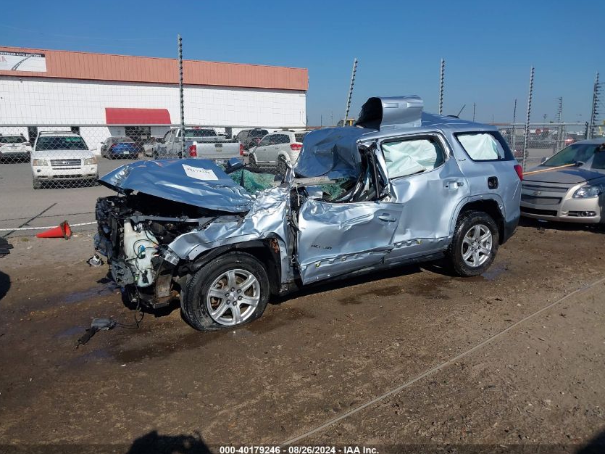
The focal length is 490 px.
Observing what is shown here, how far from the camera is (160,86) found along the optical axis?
39.5m

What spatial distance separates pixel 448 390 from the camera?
3.54m

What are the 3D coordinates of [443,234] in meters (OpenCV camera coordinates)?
(1.64, 0.09, 5.71)

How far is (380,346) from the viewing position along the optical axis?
4.30m

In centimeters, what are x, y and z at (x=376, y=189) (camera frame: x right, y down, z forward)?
(81, -41, 536)

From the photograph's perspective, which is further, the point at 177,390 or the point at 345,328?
the point at 345,328

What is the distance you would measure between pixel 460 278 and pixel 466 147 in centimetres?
162

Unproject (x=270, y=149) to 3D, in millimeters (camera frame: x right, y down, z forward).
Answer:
(-1282, -3104, 19752)

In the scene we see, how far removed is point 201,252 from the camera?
4367 mm

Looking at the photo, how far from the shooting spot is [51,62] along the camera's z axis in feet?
118

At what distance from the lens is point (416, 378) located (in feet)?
12.2

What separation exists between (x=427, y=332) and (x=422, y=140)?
2327 millimetres

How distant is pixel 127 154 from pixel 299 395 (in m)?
12.0

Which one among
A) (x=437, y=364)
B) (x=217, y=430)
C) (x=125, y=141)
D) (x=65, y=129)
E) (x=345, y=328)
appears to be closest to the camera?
(x=217, y=430)

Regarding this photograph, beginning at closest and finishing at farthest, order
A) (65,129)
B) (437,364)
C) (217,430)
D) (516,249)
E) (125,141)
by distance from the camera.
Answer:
(217,430)
(437,364)
(516,249)
(125,141)
(65,129)

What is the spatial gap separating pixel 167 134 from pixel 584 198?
44.9 ft

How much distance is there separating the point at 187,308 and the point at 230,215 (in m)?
0.93

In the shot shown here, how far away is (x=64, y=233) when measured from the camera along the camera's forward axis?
8203 millimetres

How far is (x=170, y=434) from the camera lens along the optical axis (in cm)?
310

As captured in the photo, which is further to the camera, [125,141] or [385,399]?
[125,141]

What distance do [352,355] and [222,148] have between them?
30.2ft

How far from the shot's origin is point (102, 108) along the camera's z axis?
3748 cm

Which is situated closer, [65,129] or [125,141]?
[125,141]
